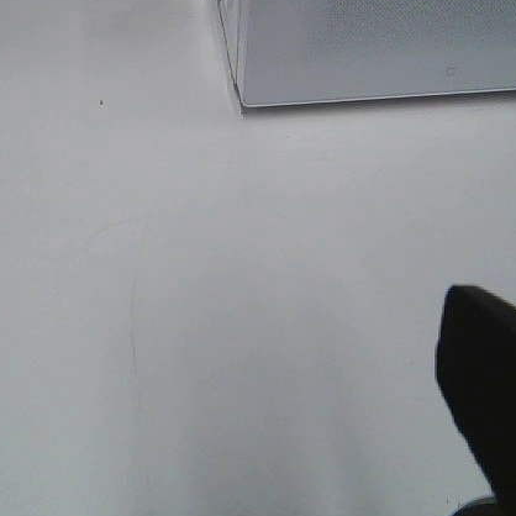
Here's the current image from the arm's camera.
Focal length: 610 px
**Question:** how far left right up down to get on the microwave at (406, 14)
**Answer:** Approximately 0.160 metres to the right and 0.054 metres up.

**Question:** What's the camera depth reading for the microwave at (406, 14)?
**Answer:** Looks like 0.470 metres.

